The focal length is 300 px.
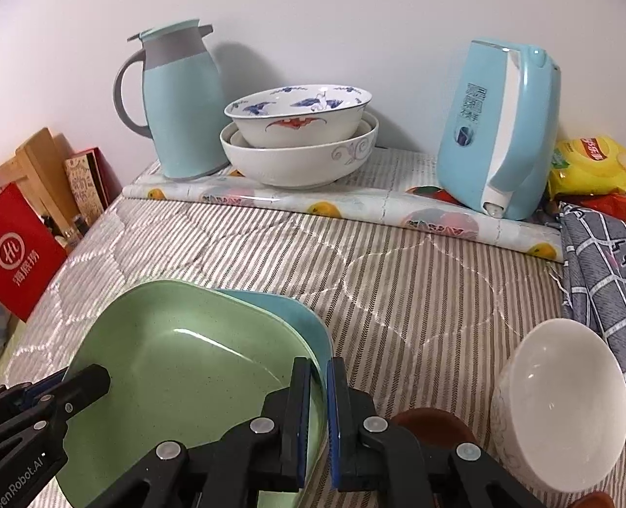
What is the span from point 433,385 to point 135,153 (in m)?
0.727

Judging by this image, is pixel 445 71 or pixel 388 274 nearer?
pixel 388 274

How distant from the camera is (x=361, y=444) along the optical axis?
0.068 m

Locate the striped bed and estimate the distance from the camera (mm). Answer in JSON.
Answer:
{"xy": [410, 275], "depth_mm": 268}

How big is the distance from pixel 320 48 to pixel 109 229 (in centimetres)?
40.4

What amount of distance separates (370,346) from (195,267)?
19.6cm

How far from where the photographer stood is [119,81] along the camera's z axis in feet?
0.990

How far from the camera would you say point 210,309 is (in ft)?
0.490

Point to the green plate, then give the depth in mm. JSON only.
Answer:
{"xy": [185, 373], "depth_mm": 145}

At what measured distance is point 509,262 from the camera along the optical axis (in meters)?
0.270

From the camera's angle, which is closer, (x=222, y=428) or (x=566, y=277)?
(x=222, y=428)

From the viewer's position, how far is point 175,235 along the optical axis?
339 millimetres

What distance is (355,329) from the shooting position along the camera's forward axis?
236 mm

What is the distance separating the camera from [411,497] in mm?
44

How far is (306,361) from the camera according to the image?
109 millimetres

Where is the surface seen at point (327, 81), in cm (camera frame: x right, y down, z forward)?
(2.0, -26.3, 40.0)

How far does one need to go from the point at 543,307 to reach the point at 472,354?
0.343 ft

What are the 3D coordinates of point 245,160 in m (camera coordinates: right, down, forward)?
(-0.073, -0.103, 0.310)

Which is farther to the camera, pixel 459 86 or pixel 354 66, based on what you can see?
pixel 354 66
